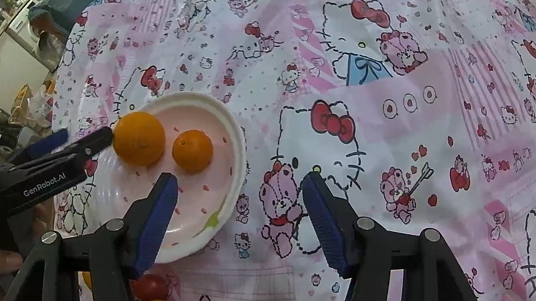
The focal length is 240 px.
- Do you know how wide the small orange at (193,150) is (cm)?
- ~4.3 centimetres
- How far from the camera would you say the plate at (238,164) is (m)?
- ~0.217 metres
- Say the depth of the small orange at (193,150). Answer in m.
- ~0.235 metres
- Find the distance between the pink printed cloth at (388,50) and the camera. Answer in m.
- ~0.218 metres
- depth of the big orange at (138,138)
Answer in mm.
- ~248 millimetres
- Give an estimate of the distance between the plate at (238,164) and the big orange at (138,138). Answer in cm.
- ~11.4 centimetres
